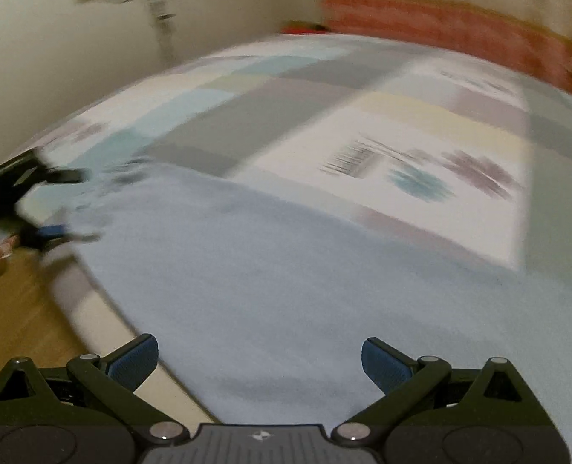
the pale wall at 38,58 ↔ the point at 319,39 distance: 133 centimetres
sensor-to-pale wall at 38,58 distance: 101 centimetres
distance from camera to the point at 202,202: 36 centimetres
